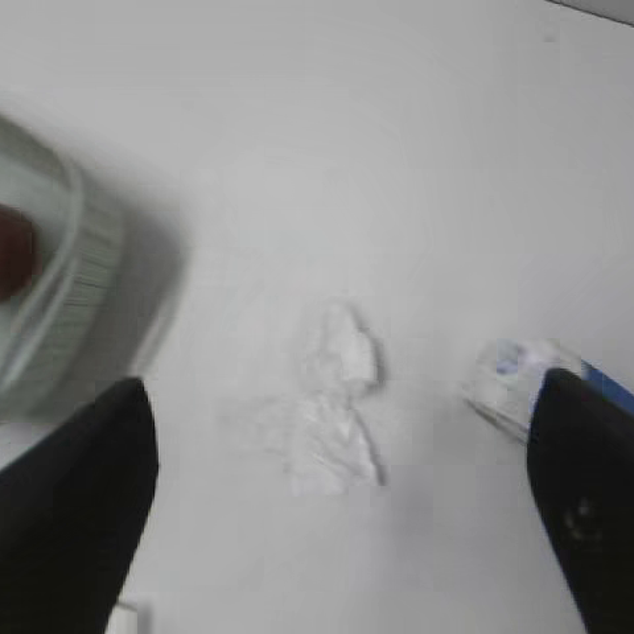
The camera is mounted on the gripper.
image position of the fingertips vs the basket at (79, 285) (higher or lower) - lower
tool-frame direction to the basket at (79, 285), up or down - down
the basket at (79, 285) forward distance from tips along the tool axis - 0.202 metres
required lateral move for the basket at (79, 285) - left
